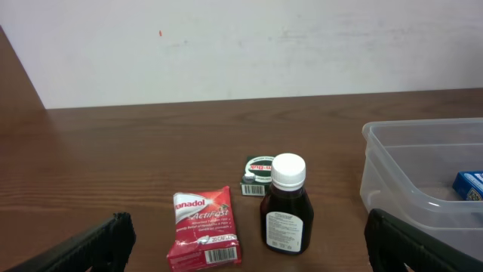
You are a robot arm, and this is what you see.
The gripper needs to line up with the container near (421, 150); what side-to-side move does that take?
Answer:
Right: 21.9 centimeters.
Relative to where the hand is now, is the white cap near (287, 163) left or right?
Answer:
Right.
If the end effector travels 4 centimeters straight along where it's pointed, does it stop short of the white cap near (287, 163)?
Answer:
Yes.
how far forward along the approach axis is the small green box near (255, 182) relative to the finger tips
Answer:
19.3 centimeters.
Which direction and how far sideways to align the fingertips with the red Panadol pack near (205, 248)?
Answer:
Left: 3.6 centimeters.
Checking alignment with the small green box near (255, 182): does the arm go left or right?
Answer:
Right.
